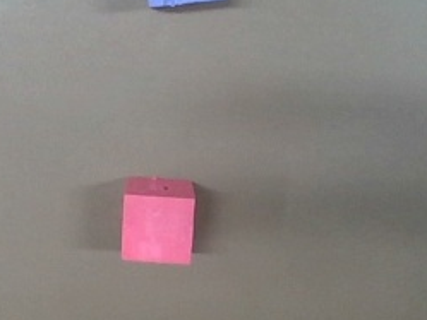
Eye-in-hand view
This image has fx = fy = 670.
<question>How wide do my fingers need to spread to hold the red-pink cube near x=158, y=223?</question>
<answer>roughly 6.1 cm</answer>
